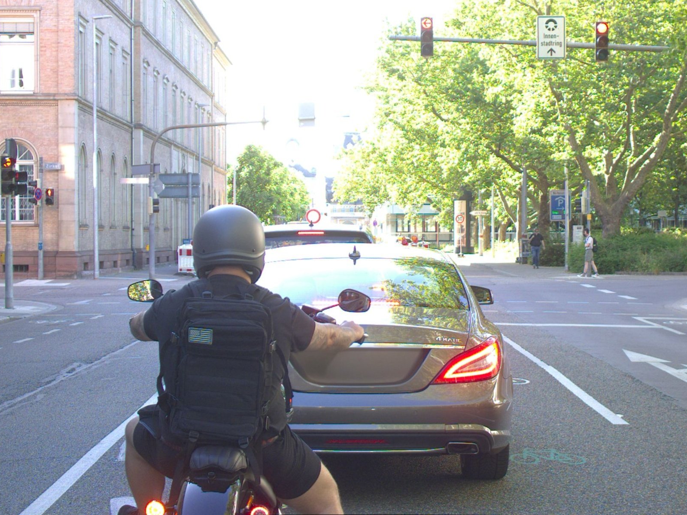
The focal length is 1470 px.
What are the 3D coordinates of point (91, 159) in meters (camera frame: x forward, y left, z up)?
(48.90, 8.36, 3.22)

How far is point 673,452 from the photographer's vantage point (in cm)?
1037

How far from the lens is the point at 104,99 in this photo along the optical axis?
5156cm

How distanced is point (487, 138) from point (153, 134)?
18273 mm

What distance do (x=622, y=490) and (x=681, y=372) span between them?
794 centimetres

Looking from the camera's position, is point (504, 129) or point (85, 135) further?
point (504, 129)

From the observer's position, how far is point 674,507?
8232 millimetres

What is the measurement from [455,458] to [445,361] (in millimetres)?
526

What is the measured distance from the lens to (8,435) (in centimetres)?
1143

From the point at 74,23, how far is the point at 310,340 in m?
44.8

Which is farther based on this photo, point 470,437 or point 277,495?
point 470,437

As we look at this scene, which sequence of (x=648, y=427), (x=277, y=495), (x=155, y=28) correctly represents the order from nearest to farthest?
(x=277, y=495) → (x=648, y=427) → (x=155, y=28)

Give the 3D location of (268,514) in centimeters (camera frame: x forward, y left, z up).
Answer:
(485, 25, -84)

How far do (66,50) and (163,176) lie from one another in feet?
52.2

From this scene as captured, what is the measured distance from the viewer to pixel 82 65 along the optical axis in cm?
4834

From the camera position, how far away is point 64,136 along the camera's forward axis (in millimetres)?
48431

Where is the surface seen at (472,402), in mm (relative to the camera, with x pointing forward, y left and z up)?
(7987, -701, -781)

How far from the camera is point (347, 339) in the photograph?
556 centimetres

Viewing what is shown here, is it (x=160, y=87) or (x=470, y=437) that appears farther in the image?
(x=160, y=87)

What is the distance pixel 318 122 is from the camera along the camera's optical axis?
5192 centimetres

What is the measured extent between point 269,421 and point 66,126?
44.7 meters

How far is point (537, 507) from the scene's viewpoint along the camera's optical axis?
27.0 ft

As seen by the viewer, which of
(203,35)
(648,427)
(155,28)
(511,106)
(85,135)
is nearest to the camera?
(648,427)
